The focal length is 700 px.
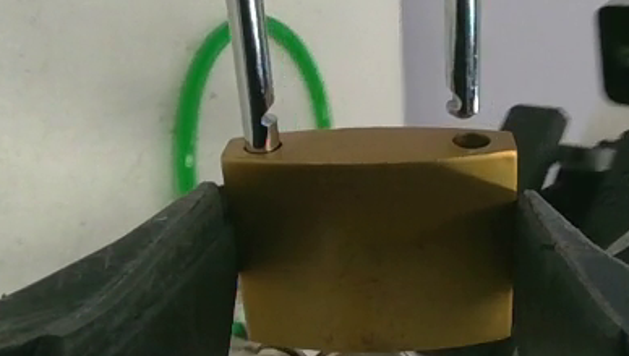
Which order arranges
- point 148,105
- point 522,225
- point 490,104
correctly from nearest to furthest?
1. point 522,225
2. point 148,105
3. point 490,104

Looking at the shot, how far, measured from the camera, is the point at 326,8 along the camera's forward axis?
59.2 cm

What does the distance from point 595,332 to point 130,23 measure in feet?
1.220

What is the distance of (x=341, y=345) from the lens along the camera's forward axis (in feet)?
0.466

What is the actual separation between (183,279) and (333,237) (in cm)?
3.5

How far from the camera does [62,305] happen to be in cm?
9.0

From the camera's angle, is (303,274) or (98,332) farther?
(303,274)

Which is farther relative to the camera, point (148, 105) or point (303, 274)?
point (148, 105)

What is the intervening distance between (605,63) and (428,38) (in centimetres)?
53.0

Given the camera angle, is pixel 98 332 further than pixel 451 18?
No

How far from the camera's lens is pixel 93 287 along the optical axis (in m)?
0.095

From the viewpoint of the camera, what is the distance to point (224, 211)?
13.4cm

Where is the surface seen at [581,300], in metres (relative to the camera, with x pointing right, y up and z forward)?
(0.033, -0.015, 0.085)

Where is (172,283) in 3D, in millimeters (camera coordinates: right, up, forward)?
(-19, -15, 103)

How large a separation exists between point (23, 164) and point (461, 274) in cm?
27.3

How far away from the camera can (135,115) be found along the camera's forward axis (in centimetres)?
41.2

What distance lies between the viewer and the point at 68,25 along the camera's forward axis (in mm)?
371

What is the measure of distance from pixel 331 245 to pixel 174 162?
1.039ft

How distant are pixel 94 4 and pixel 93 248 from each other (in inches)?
5.11

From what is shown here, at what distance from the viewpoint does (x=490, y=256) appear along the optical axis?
0.444 ft

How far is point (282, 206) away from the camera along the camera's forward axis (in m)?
0.134

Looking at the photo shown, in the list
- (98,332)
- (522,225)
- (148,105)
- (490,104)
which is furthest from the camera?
(490,104)

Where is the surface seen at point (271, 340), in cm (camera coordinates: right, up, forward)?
(-0.8, -3.2, 14.4)
